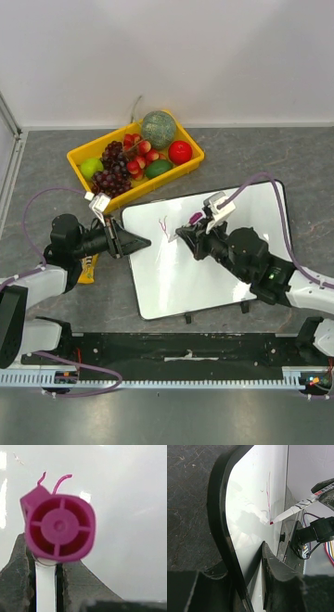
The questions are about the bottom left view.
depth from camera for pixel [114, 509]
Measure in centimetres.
19.6 centimetres.
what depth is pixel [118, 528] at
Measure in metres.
0.196 metres.
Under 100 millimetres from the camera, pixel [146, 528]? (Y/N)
N.
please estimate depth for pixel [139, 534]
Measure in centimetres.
19.2 centimetres.
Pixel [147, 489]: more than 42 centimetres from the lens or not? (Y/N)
N.
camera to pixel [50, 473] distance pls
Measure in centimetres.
20.9 centimetres.
